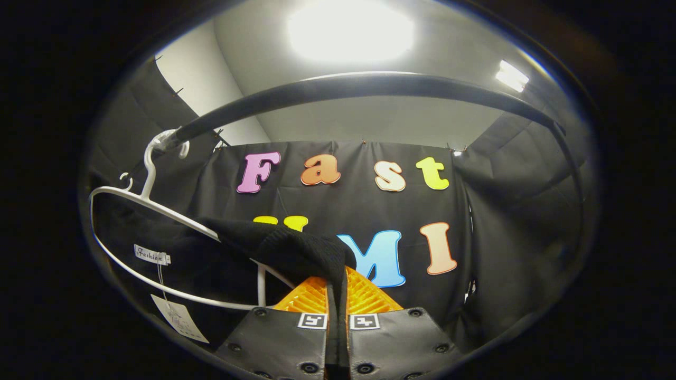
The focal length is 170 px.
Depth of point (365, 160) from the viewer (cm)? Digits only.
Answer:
101.4
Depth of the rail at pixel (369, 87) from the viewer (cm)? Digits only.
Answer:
7.3
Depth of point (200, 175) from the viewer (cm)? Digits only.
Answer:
90.1
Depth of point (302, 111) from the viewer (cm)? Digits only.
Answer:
229.2
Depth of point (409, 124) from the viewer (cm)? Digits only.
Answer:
235.2
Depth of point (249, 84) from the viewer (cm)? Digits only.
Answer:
168.1
